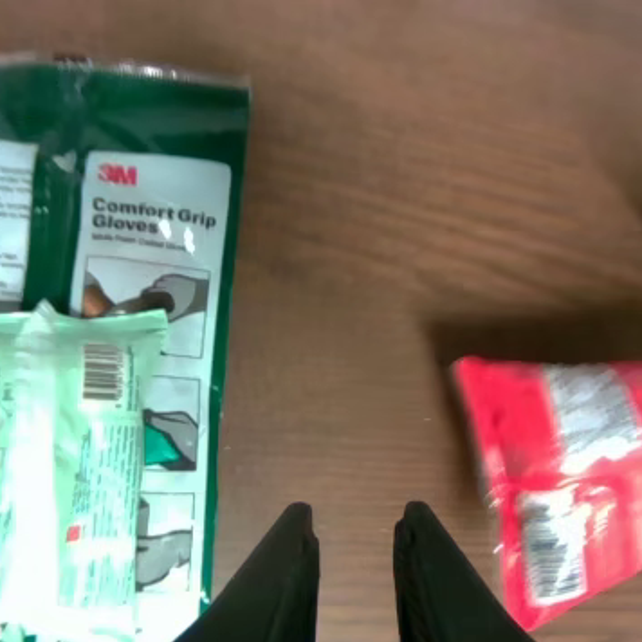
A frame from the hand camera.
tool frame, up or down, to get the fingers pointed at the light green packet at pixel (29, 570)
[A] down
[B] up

[A]

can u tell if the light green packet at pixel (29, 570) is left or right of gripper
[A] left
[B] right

[A]

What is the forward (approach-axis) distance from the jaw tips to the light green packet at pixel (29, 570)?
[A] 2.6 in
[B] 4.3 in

[A]

